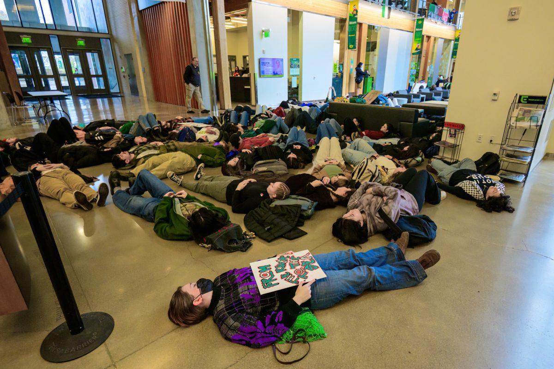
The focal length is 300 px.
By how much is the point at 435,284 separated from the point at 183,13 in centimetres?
1277

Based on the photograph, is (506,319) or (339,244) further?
(339,244)

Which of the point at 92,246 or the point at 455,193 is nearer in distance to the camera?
the point at 92,246

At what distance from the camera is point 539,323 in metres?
2.01

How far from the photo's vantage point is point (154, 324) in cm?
205

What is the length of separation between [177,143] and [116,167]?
121 cm

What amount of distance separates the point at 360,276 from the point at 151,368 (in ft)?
4.76

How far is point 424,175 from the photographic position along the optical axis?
11.5ft

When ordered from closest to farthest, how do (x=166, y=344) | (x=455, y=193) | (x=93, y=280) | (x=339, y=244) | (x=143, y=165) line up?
(x=166, y=344), (x=93, y=280), (x=339, y=244), (x=455, y=193), (x=143, y=165)

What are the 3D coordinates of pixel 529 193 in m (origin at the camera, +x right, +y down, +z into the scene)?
(3.44, 0.12, 4.13)

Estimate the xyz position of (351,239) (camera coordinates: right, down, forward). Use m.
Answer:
(0.70, 0.51, 2.84)

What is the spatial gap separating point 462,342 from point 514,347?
30cm

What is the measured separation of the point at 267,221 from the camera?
3.19 m

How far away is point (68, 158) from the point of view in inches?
206

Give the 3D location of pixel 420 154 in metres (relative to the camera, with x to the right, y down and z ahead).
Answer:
(2.65, -0.55, 5.58)

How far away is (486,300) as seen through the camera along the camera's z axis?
2.21 m

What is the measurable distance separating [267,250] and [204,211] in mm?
689

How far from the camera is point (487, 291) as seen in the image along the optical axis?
2297mm

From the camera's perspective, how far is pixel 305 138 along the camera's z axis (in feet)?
20.2

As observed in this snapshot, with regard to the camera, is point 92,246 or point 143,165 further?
point 143,165

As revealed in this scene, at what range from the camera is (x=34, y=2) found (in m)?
16.3

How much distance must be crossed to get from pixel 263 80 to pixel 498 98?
9402mm

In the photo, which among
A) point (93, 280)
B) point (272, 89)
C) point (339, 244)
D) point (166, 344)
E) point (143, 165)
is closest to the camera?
point (166, 344)
